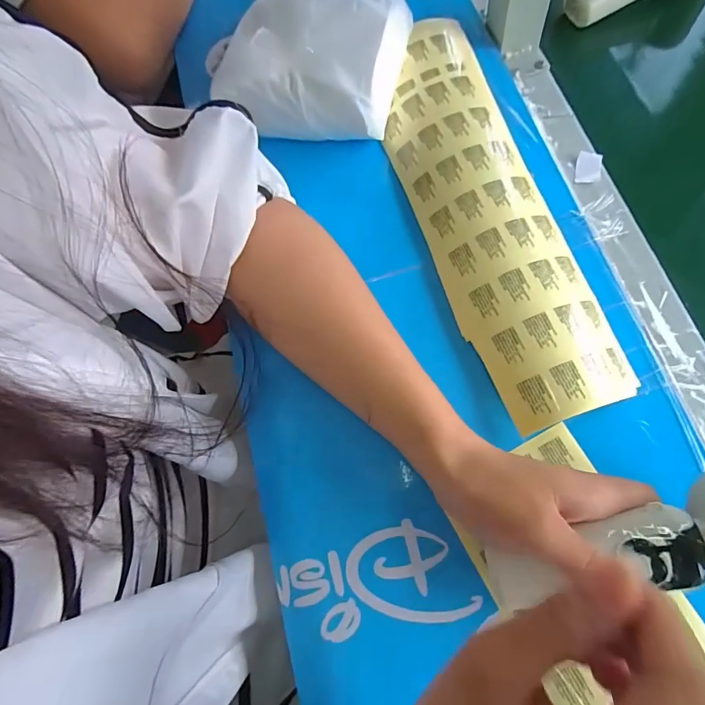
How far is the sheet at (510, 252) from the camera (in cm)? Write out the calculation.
Edges: (416, 22), (610, 405)
Physical span ≈ 33.3 cm
Span in the image = √((610 − 416)² + (405 − 22)²) = 429 px
Focal length ≈ 400 px
Distance = focal length × physical span ÷ span in the image = 400 × 33.3 ÷ 429 = 31.0 cm
